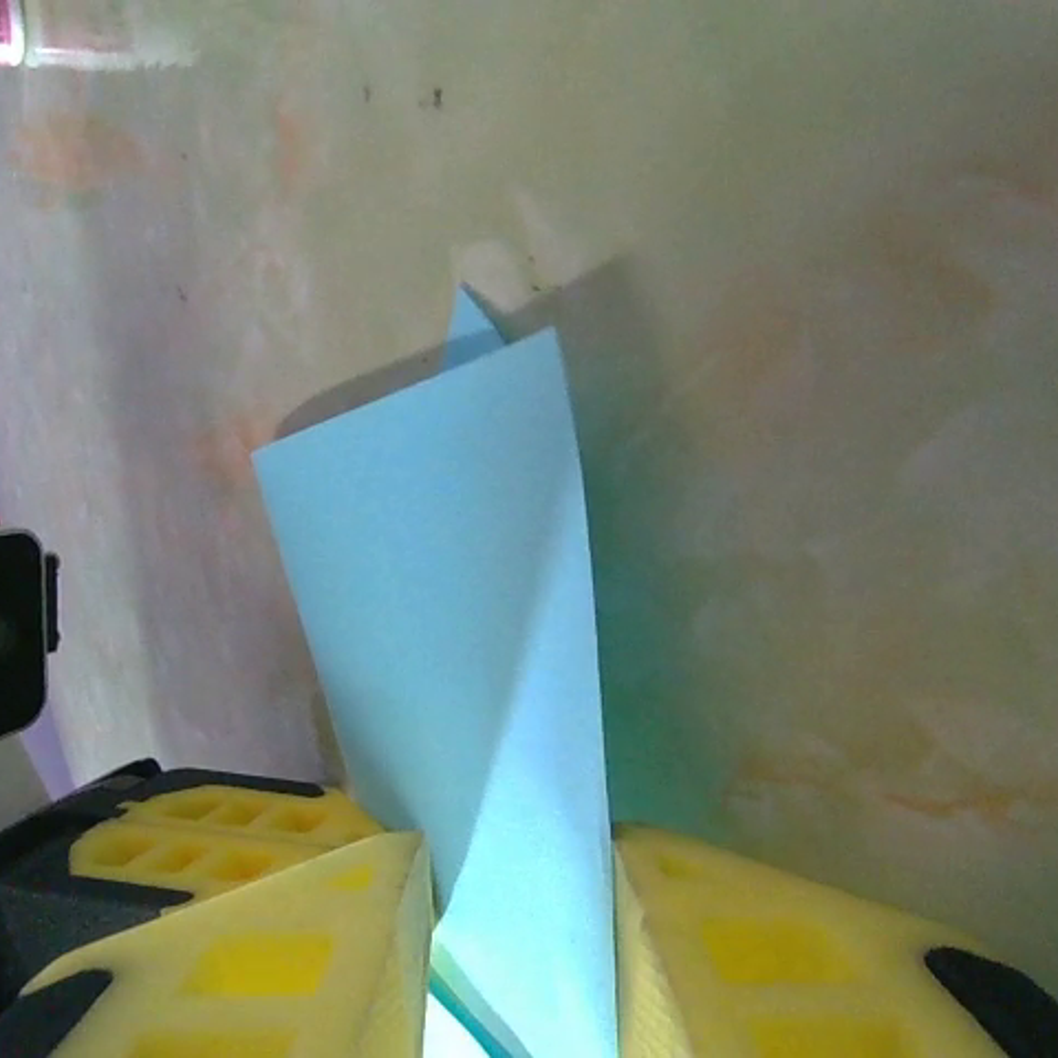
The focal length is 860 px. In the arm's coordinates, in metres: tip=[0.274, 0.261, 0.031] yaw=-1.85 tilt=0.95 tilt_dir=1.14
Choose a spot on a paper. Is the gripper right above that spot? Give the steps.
Paper: pixel (426, 508)
Spot straight below the gripper: (641, 801)
Error right in the image ≈ -0.042 m
Error up in the image ≈ 0.029 m
Image right, in the arm's axes = (cos(yaw), sin(yaw)) = (cos(-1.85), sin(-1.85)) = (-0.276, -0.961)
Image up, in the arm's axes = (-sin(yaw), cos(yaw)) = (0.961, -0.276)
Move = error right · image right + error up · image up = -0.042 · (-0.276, -0.961) + 0.029 · (0.961, -0.276) = (0.039, 0.032) m
Target = tip + move = (0.274, 0.261) + (0.039, 0.032) = (0.313, 0.293) m
Length of the move = √(0.039² + 0.032²) = 0.050 m
Lined up (within 0.02 m)? 0.050 ≥ 0.02, so no
